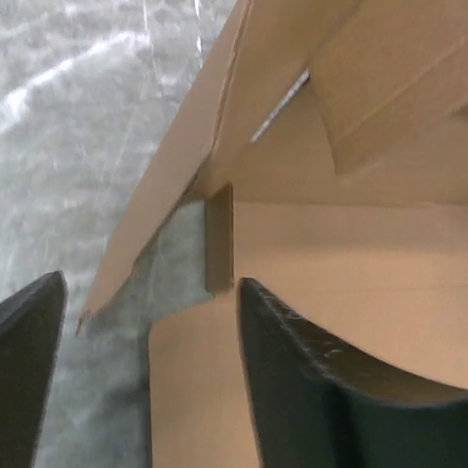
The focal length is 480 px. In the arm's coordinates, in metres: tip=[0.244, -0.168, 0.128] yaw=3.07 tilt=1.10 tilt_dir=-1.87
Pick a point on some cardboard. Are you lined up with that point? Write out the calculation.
Cardboard: pixel (370, 115)
Spot straight below the gripper: (71, 297)
Error right in the picture ~ 0.057 m
Error up in the picture ~ 0.052 m
Picture right, in the arm's axes = (cos(yaw), sin(yaw)) = (cos(3.07), sin(3.07)) = (-0.997, 0.072)
Picture up, in the arm's axes = (-sin(yaw), cos(yaw)) = (-0.072, -0.997)
Move = error right * picture right + error up * picture up = 0.057 * (-0.997, 0.072) + 0.052 * (-0.072, -0.997) = (-0.061, -0.048) m
Goal = tip + move = (0.244, -0.168) + (-0.061, -0.048) = (0.183, -0.216) m
Length of the move = sqrt((-0.061)**2 + (-0.048)**2) = 0.078 m
Lined up (within 0.02 m)? 0.078 >= 0.02, so no
